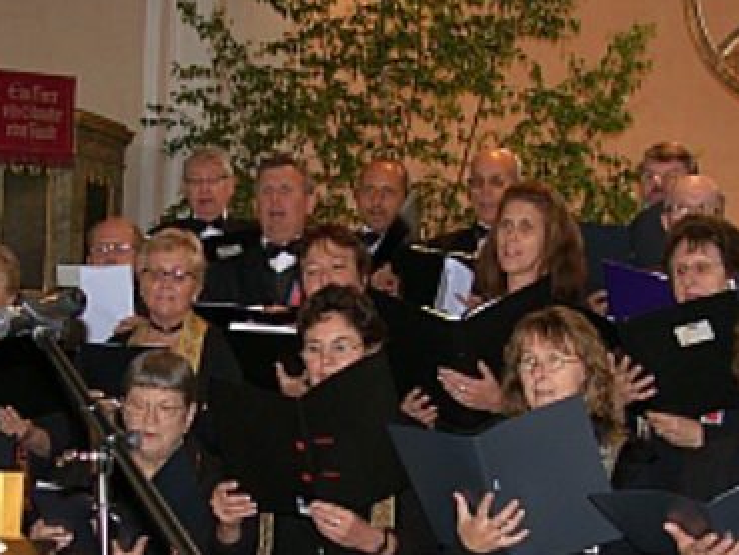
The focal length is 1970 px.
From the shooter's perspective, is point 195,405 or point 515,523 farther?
point 195,405

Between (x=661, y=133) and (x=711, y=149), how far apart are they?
1.29 ft

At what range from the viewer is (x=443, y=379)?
5.14 m

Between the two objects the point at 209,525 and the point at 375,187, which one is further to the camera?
the point at 375,187

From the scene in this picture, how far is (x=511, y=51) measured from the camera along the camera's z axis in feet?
34.2

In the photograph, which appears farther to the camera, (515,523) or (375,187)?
(375,187)

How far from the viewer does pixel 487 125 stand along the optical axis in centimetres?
1306

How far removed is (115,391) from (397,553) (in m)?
1.07

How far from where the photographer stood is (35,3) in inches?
440

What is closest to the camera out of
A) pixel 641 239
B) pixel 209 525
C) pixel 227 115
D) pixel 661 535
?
pixel 661 535

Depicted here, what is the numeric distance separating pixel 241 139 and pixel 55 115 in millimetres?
1036

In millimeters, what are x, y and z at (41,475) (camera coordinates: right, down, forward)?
(-903, 544, 5371)

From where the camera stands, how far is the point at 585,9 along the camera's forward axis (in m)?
14.9

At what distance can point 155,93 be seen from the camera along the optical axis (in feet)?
35.9

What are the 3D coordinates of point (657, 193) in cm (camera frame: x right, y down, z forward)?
(103, -30, 706)

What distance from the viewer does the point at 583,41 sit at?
581 inches

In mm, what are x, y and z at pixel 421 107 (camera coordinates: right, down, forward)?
(267, -873, 10191)

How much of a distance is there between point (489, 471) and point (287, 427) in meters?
0.56

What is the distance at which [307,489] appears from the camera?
4.43 meters

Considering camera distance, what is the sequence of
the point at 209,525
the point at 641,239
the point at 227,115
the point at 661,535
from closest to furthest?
the point at 661,535
the point at 209,525
the point at 641,239
the point at 227,115

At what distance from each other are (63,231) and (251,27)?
1.81 metres

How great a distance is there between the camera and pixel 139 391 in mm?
4816

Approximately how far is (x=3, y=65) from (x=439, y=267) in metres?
5.44
